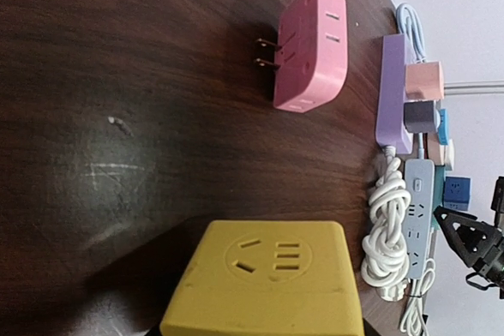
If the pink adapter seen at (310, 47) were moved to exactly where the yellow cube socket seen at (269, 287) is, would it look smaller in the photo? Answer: No.
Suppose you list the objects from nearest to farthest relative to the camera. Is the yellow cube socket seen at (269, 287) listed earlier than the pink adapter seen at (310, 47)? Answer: Yes.
